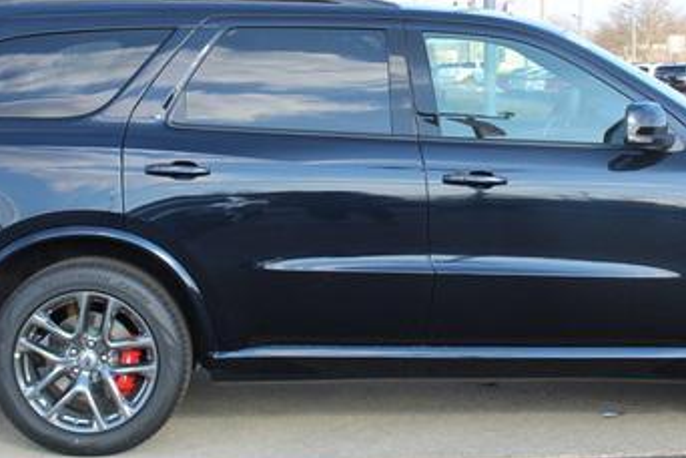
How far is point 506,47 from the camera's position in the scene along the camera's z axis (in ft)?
17.2

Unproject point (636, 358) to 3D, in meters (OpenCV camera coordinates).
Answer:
(1.21, 0.53, 5.11)

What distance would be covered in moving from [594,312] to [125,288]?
189cm

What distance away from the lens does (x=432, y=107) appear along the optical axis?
513cm

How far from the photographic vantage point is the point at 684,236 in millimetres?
4983

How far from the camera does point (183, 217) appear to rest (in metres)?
5.04

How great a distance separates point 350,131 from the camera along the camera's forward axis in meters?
5.12

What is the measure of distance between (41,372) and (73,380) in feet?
0.44

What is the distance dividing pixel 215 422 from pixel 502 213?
65.3 inches

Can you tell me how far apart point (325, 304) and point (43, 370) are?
1183 millimetres

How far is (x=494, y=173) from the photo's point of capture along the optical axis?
4.99 meters

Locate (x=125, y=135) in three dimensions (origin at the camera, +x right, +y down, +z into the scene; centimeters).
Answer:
(-87, -38, 510)

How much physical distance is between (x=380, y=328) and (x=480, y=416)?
826 mm

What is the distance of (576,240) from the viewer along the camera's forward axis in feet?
16.4

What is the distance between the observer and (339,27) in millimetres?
5223

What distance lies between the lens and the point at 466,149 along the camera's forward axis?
16.5ft

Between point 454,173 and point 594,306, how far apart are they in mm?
786

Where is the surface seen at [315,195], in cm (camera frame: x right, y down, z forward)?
(-11, -13, 502)
